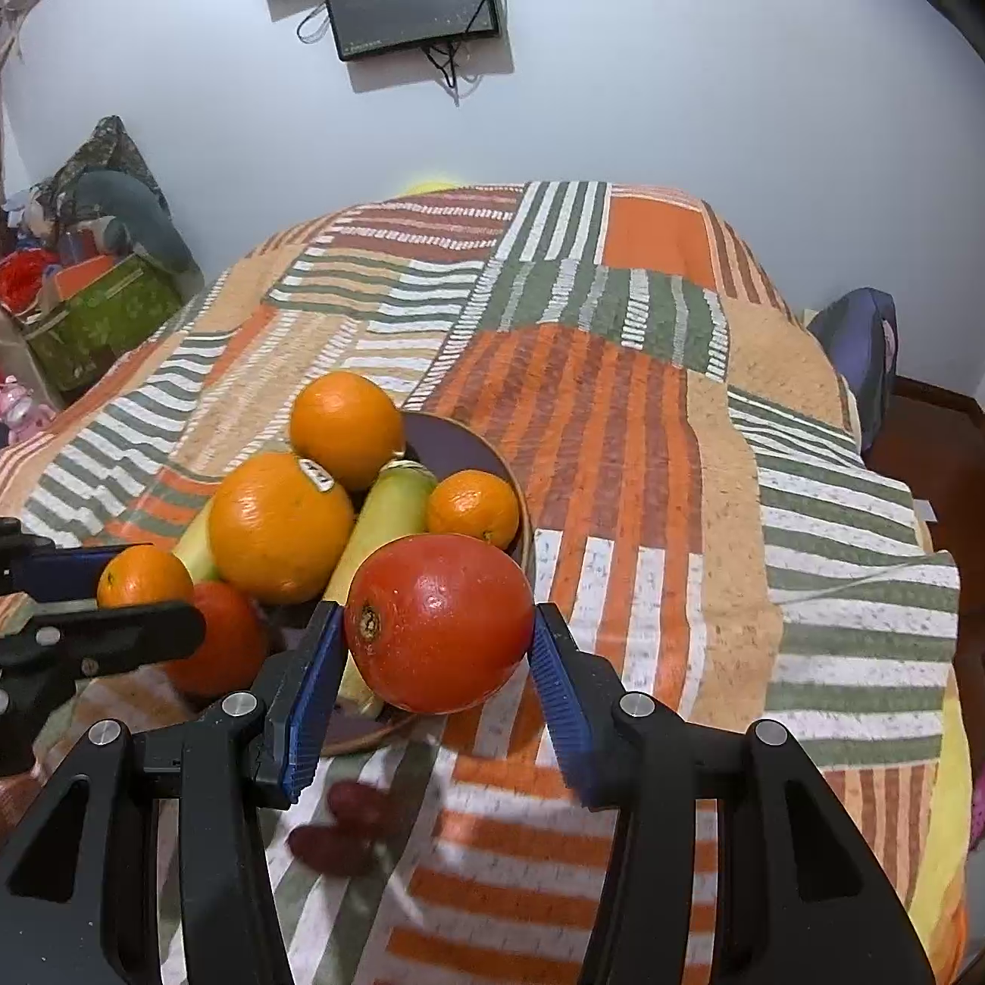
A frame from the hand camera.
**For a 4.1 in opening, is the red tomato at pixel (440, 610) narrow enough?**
yes

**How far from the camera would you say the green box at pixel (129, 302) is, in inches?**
46.8 in

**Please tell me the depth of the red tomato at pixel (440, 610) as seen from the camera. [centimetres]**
9.6 cm

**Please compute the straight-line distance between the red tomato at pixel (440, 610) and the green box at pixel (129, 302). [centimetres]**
162.5 cm

